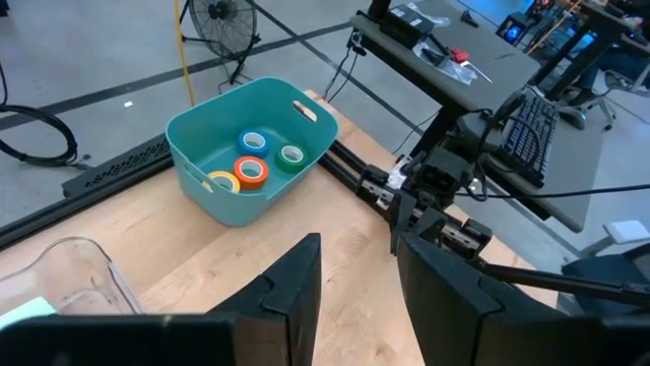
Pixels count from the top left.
- In three-dimensional space, how far apart are the surface at column 623, row 76 and the surface at column 279, row 294, in meters?
- ~4.77 metres
- Depth-wise, how much farther is the surface at column 623, row 76 than the surface at column 359, row 99, in meters?
- ~0.93 metres
- How far is it from the surface at column 326, row 161 over to the surface at column 67, row 84, in meters?
- ~1.74 metres
- What distance separates the surface at column 314, row 186 from the camera, in meters?
- ~0.67 metres
- Tell me if the surface at column 326, row 161 is beyond 0.4 metres from the camera. Write 1 for yes and 0 for no.
- 1
- Give the depth of the surface at column 279, row 294 relative to the camera. [meters]
- ~0.07 metres
- Checking: how far is the surface at column 314, row 186 from the surface at column 359, row 99, in meters?
- ~1.98 metres
